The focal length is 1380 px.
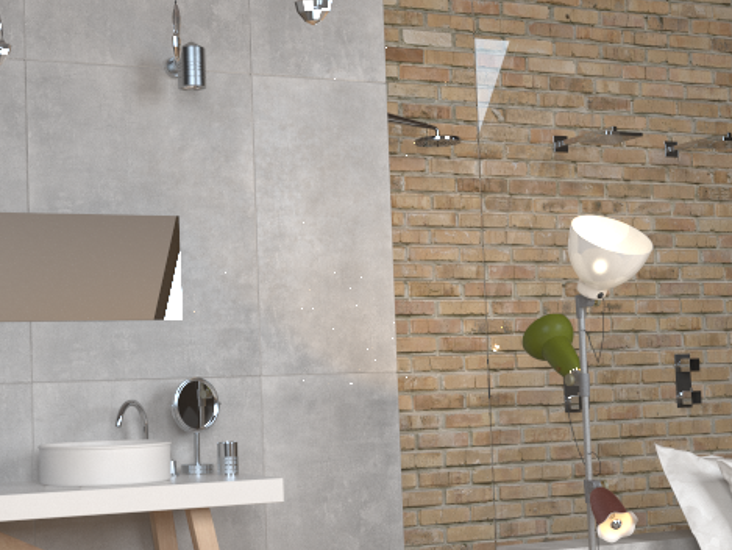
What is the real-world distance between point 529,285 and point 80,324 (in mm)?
1586

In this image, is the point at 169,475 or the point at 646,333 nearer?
the point at 169,475

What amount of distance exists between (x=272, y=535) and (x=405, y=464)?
3.06ft

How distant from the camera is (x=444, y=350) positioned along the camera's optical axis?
19.6 ft

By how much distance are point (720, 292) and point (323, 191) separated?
1535 mm

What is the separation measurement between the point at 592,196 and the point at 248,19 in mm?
1430

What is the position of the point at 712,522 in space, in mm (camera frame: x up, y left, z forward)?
(-823, -1145, 4712)

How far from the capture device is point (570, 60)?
510 centimetres

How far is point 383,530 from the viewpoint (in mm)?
5290

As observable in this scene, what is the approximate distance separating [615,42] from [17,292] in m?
2.36

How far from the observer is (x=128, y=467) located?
4350 mm

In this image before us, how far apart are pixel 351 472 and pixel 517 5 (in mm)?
1821

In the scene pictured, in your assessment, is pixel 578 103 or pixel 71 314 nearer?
pixel 71 314

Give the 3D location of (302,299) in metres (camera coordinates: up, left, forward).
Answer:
(-0.09, 0.24, 5.21)

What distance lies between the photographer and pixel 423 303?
5951mm

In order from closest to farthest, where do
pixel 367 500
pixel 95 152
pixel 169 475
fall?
pixel 169 475, pixel 95 152, pixel 367 500

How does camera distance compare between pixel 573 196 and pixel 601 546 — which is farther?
pixel 573 196

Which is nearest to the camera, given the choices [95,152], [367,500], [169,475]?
[169,475]

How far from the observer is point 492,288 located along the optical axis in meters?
4.86

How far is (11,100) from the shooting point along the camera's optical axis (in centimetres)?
474

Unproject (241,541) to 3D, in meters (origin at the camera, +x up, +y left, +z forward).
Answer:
(-0.97, 0.45, 5.01)

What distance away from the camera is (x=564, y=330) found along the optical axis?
4716mm

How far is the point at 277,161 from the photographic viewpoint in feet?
17.1
